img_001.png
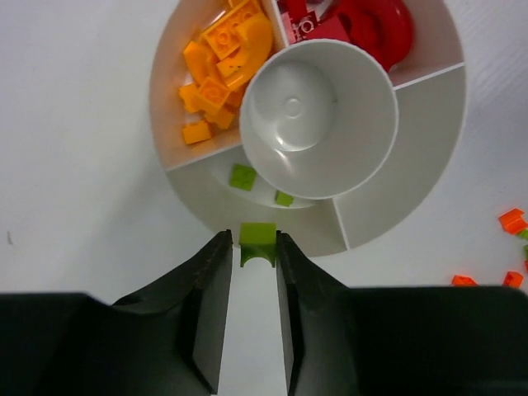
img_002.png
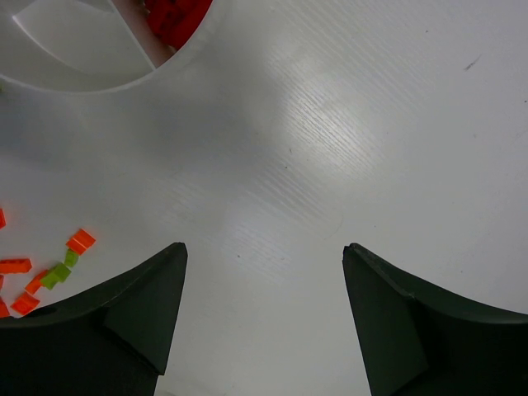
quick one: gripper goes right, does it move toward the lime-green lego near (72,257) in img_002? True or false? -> False.
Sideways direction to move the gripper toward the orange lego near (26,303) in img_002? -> Left.
